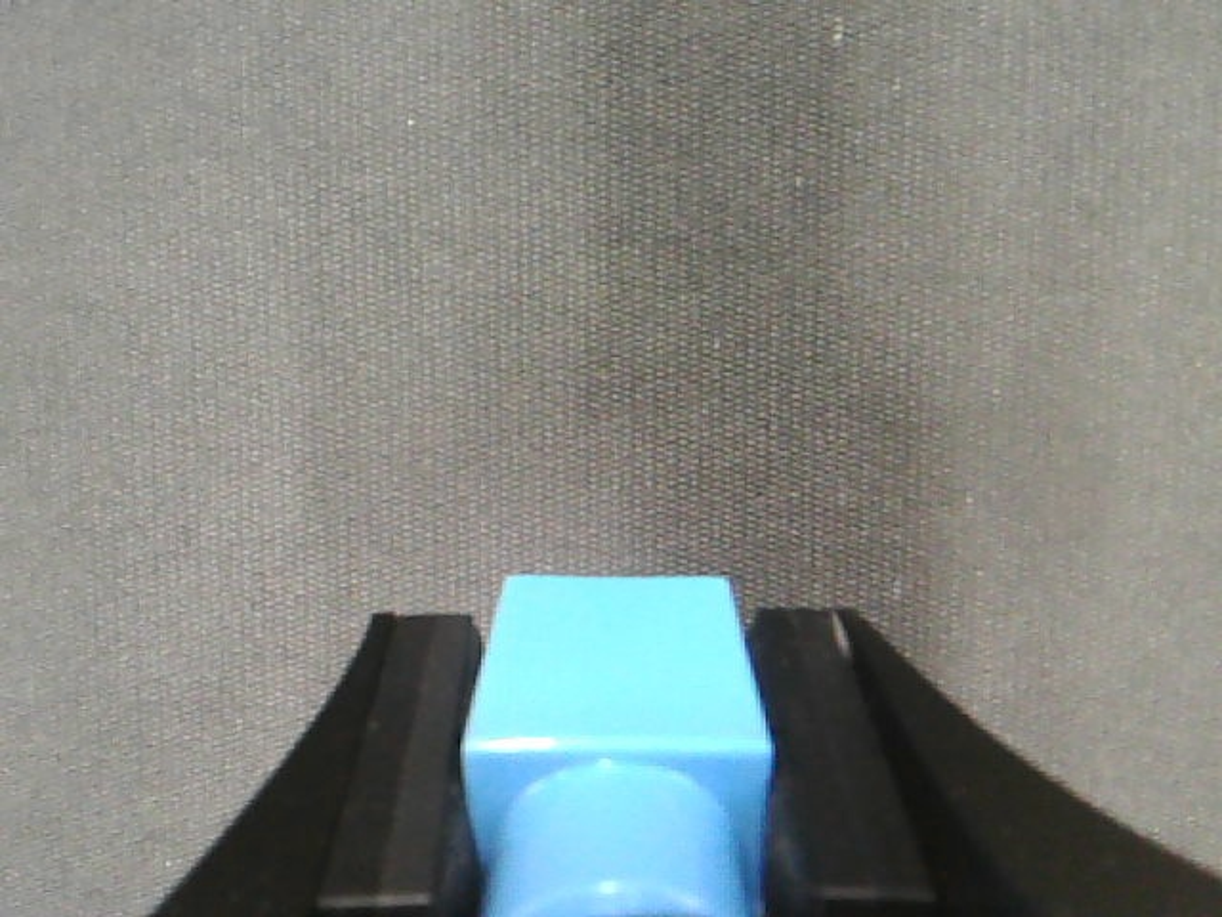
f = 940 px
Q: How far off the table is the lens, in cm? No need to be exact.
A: 20
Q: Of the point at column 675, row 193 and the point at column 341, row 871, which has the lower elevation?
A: point at column 675, row 193
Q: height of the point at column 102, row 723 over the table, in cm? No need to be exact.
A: 0
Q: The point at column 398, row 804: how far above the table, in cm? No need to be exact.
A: 13
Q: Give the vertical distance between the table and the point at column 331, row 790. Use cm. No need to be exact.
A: 12
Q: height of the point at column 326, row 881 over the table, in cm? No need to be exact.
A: 13
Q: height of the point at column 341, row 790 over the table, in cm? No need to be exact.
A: 12
